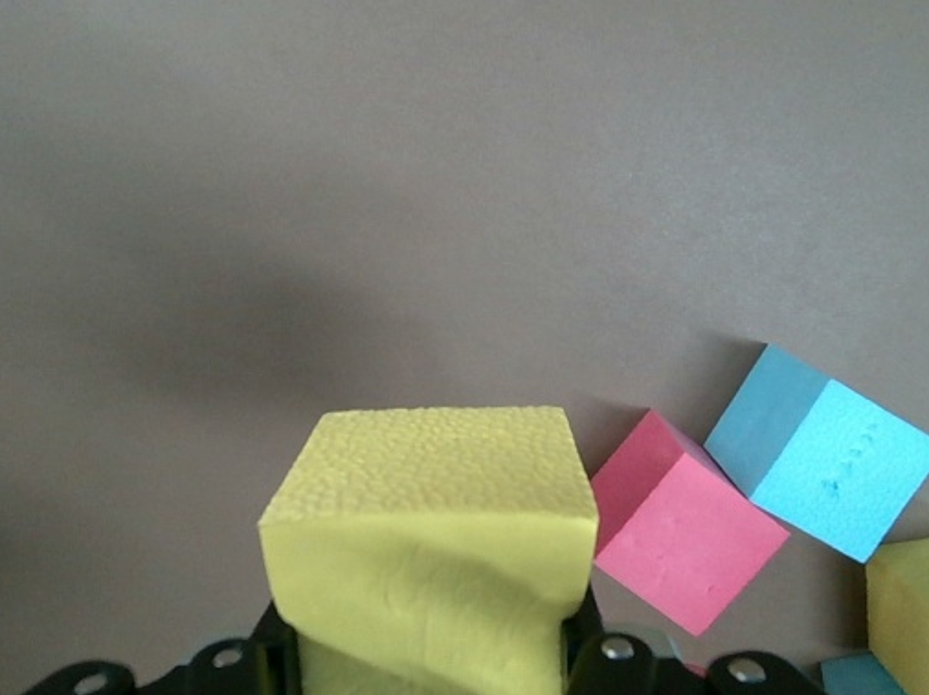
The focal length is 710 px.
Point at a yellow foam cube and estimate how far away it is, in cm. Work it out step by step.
Position in the image: (428, 536)
Edges: (267, 511), (588, 574)
Size in pixels = √((588 - 267)² + (574 - 511)²) = 327 px
Physical size ≈ 5.7 cm
Distance = focal length · physical size / size in pixels = 710 · 5.7 / 327 = 12.4 cm
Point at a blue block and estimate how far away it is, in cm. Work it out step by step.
Position in the image: (819, 457)
Edges: (782, 518), (856, 393)
Size in pixels = √((856 - 782)² + (518 - 393)²) = 145 px
Physical size ≈ 5.8 cm
Distance = focal length · physical size / size in pixels = 710 · 5.8 / 145 = 28.4 cm
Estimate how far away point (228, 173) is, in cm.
31.4
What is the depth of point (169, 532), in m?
0.347
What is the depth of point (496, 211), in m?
0.319
